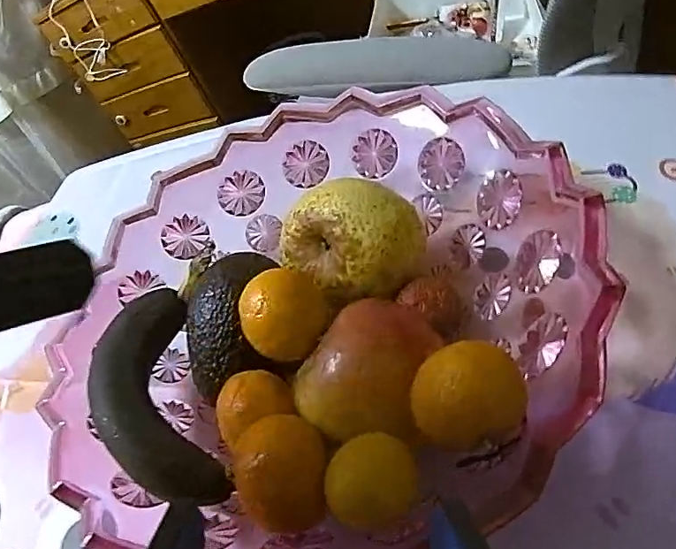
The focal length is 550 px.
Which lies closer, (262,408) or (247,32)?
(262,408)

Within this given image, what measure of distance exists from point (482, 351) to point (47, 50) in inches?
62.16

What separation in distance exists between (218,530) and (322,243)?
138mm

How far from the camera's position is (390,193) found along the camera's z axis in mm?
257

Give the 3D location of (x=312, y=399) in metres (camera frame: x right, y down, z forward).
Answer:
(-0.010, 0.048, 0.204)

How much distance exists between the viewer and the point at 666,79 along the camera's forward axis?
13.52 inches

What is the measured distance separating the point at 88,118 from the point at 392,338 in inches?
61.14

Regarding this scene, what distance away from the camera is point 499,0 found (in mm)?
761

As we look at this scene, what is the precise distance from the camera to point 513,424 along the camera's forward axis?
0.549ft

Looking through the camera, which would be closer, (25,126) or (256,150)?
(256,150)

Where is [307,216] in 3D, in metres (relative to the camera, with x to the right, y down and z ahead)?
(-0.014, -0.028, 0.256)

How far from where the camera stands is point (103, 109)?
4.605 feet

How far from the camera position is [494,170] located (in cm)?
26.0

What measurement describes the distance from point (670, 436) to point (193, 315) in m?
0.235

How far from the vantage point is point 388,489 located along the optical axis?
0.552ft

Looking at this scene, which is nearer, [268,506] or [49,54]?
[268,506]

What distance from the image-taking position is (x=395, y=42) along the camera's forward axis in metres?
0.441
